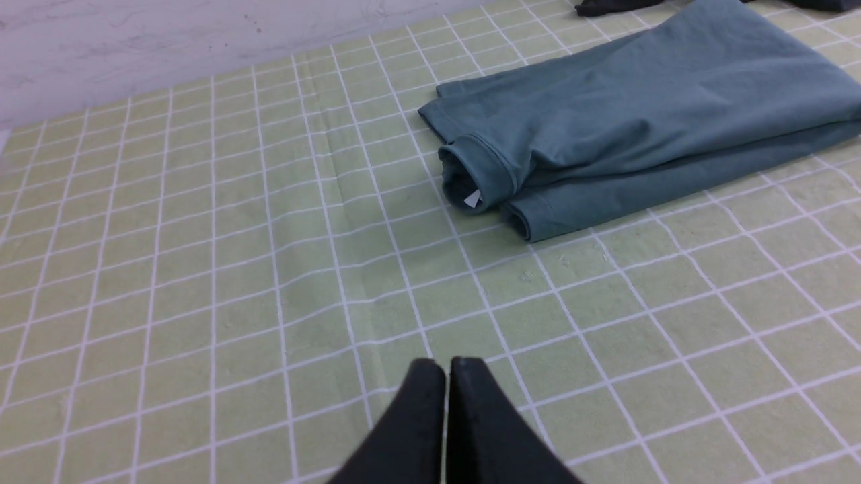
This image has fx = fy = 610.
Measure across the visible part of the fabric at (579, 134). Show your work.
Actual size ≈ 33.6 cm
Endpoints: (443, 179), (820, 55)
Size in the image = √((820 − 443)² + (179 − 55)²) = 397 px
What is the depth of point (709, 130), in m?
0.457
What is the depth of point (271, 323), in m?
0.430
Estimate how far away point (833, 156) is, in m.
0.472
